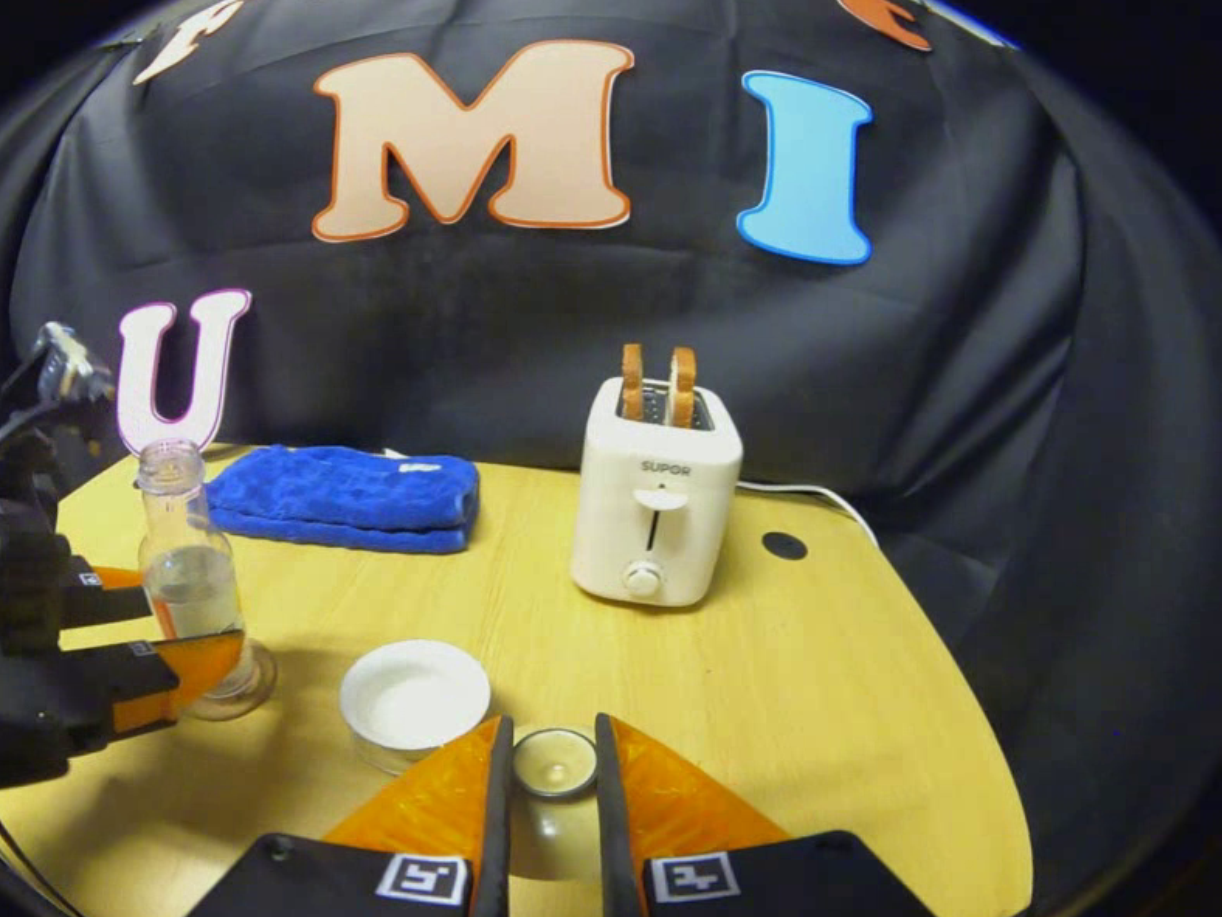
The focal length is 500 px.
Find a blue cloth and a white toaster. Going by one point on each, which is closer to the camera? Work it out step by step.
Blue cloth: pixel (324, 494), depth ≈ 53.0 cm
White toaster: pixel (661, 470), depth ≈ 36.1 cm
Compare the depths: 36.1 < 53.0
Closer to the camera: white toaster
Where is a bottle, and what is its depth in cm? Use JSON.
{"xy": [186, 564], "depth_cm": 21.6}
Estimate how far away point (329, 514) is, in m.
0.491
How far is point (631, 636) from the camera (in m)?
0.399
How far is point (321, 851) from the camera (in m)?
0.062
